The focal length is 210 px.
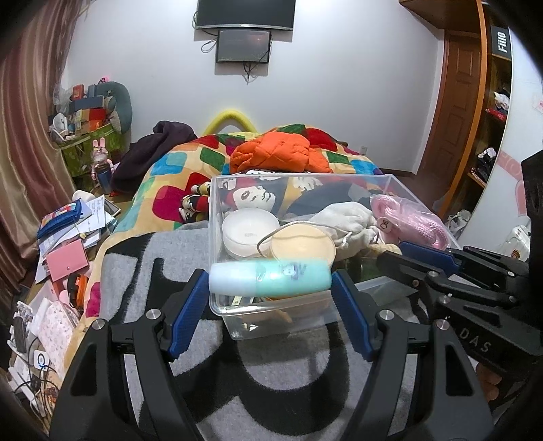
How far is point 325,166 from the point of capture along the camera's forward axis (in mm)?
525

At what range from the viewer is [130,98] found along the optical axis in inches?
47.58

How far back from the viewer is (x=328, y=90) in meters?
1.488

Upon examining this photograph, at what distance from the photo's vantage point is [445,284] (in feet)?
0.269

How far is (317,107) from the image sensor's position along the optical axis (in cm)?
158.9

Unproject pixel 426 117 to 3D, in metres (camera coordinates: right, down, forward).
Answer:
(1.763, -1.163, 1.682)

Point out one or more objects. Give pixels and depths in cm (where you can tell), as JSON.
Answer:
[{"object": "mint-green bottle", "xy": [270, 276], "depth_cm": 10.9}, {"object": "clear plastic bin", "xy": [390, 183]}, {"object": "grey-and-black blanket", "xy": [135, 271], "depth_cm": 19.1}, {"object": "shelf sign", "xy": [501, 40]}]

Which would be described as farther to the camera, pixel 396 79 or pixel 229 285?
pixel 396 79

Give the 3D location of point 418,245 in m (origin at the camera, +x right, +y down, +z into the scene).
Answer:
(0.119, 0.021, 0.139)

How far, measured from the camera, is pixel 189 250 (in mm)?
228

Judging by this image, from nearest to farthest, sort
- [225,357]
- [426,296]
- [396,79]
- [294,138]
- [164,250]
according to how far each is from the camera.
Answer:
1. [426,296]
2. [225,357]
3. [164,250]
4. [294,138]
5. [396,79]

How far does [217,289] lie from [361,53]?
6.719ft

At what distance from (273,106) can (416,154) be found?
1809mm

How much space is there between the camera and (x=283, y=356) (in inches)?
5.85

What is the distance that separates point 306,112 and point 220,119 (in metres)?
0.727

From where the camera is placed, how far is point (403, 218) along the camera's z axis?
6.78 inches

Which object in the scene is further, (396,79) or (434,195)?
(434,195)

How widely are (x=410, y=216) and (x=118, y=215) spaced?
89.5 centimetres
